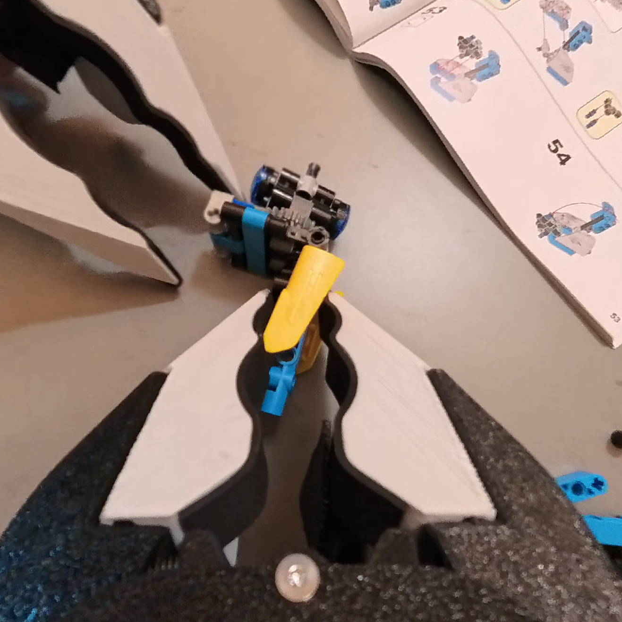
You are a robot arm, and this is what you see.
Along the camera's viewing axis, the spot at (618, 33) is 20 cm out.
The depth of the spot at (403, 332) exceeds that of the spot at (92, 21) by 5 cm.
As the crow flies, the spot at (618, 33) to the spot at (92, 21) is 23 cm.
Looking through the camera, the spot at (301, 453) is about 15 cm away.
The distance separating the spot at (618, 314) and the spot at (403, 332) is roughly 9 cm.
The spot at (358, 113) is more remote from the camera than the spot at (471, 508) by 13 cm.
